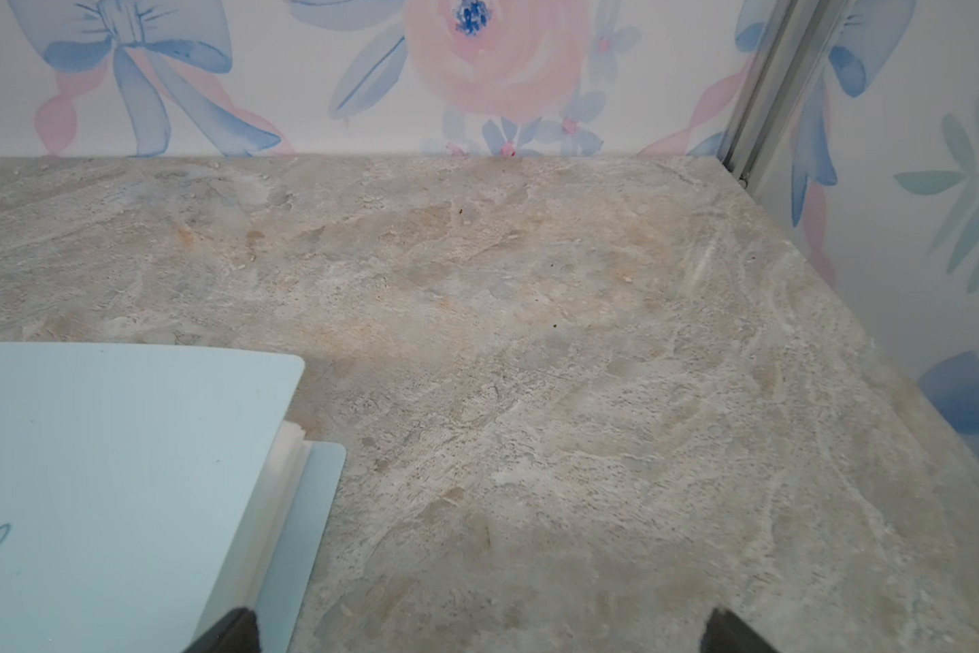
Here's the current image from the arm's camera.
fingertip distance (the cover located at [75, 459]) (m): 0.142
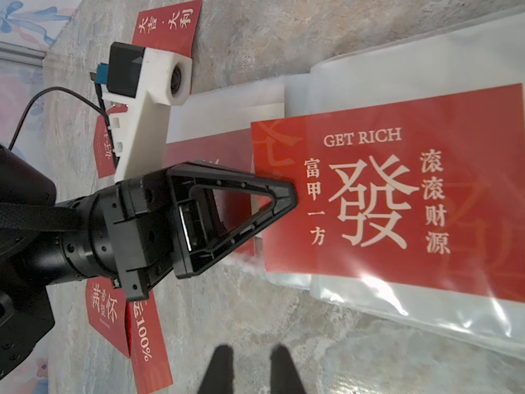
fingertip distance (the GET RICH card located at [394, 195]) (m): 0.132
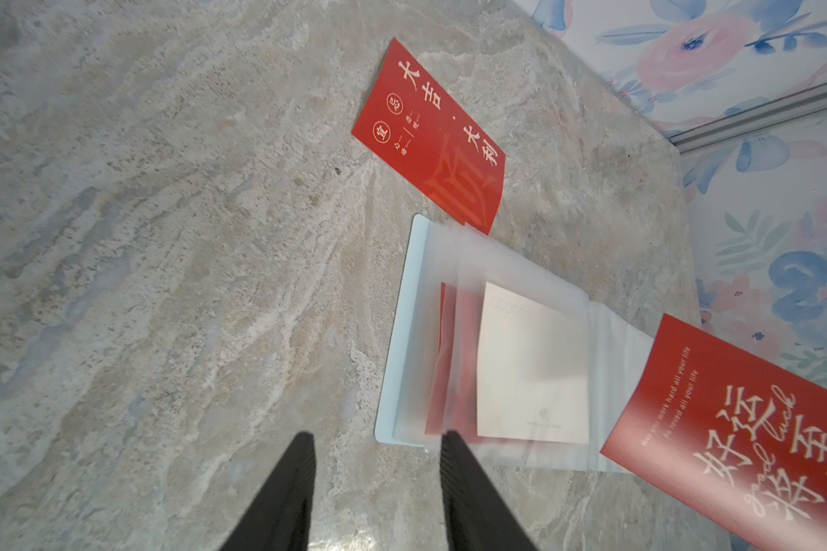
fingertip distance (the white-backed card located at [533, 367]) (m): 0.201
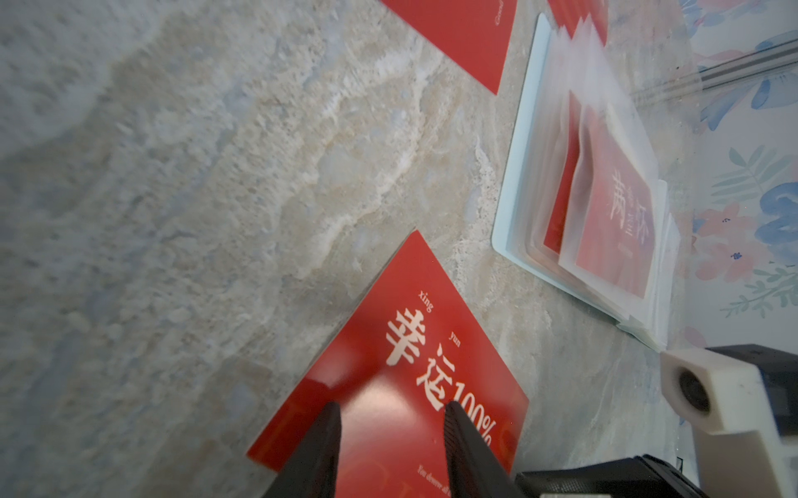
fingertip distance (the album located at [509, 206]) (m): 0.119
